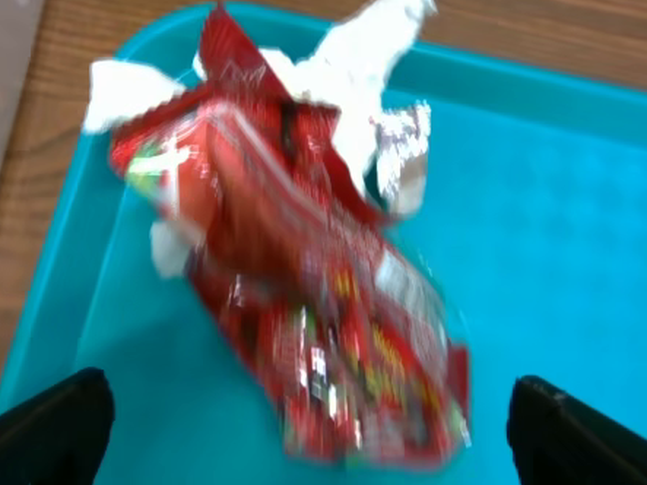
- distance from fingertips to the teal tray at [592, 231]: 14.4 centimeters.
